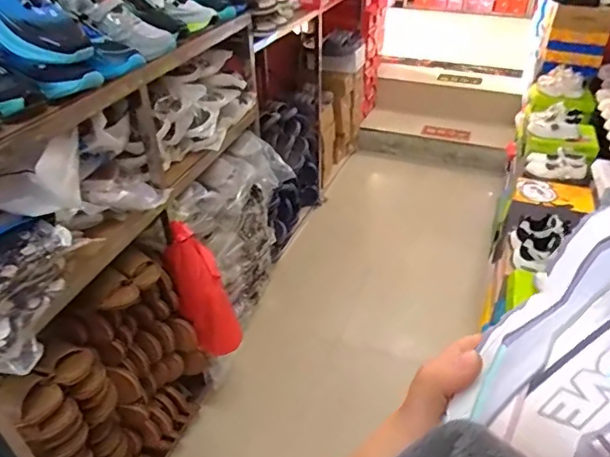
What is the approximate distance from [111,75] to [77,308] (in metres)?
0.514

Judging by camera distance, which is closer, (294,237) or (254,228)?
(254,228)

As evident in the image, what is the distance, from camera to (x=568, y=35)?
7.566 feet

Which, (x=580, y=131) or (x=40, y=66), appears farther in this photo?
(x=580, y=131)

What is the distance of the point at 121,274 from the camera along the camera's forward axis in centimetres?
117.0

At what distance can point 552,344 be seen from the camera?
0.769ft

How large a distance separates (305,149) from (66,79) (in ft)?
5.148

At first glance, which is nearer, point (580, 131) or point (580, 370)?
point (580, 370)

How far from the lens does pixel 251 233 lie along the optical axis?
185.7 centimetres

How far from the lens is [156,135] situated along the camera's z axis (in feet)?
3.994

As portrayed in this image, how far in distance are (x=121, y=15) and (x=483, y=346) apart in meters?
1.107

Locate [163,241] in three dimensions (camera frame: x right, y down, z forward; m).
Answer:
(-0.398, 0.037, 1.391)

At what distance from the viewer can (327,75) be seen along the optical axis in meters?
2.615

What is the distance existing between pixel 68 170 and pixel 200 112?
0.466 m

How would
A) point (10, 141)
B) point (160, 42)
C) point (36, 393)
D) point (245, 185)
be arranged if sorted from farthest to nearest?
point (245, 185)
point (160, 42)
point (36, 393)
point (10, 141)

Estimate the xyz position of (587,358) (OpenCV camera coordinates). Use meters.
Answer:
(0.134, 0.062, 0.225)

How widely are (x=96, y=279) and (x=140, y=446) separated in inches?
21.98

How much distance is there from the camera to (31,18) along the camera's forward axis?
2.907 feet

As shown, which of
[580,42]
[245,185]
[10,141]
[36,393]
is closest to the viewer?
[10,141]

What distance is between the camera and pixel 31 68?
89.2cm

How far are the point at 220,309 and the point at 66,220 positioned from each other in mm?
536

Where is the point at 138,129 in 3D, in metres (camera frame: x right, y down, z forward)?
(-0.398, -0.237, 1.195)

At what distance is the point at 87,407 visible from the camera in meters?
1.081
